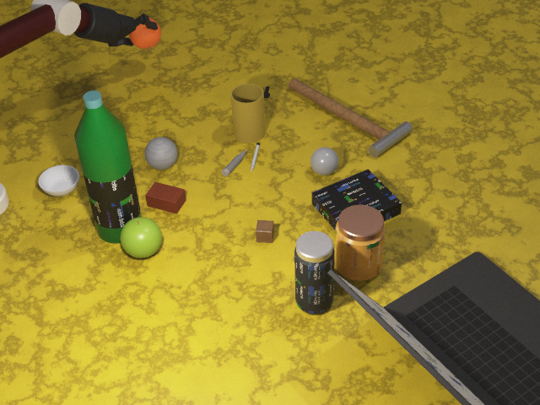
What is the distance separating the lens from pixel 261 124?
185.3cm

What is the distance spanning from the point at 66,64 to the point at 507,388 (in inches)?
50.02

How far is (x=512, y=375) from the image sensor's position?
141.2 cm

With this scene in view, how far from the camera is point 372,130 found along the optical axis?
1.857 metres

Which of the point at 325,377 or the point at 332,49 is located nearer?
the point at 325,377

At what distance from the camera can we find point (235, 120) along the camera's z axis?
184.4 centimetres

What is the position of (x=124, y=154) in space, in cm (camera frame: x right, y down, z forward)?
(-25.4, -8.3, 155.3)

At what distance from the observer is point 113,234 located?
1655 millimetres

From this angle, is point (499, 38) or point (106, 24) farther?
point (499, 38)

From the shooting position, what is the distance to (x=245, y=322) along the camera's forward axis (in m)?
1.524

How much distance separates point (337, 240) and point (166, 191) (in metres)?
0.374

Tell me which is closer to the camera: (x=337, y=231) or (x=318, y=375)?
(x=318, y=375)

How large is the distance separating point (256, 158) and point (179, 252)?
0.292 m

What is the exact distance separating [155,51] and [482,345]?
43.00 inches

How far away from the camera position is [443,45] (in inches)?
82.97

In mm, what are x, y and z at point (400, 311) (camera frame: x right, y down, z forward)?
(222, 186, 1515)

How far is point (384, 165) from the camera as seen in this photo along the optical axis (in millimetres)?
1805
